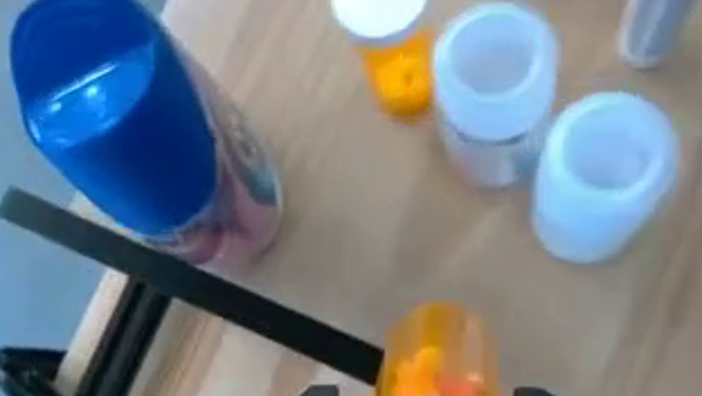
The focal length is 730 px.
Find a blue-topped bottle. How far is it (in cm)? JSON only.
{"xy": [133, 120], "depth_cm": 16.7}
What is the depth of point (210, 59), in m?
0.27
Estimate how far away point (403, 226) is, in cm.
24.4
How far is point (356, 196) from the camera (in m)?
0.25
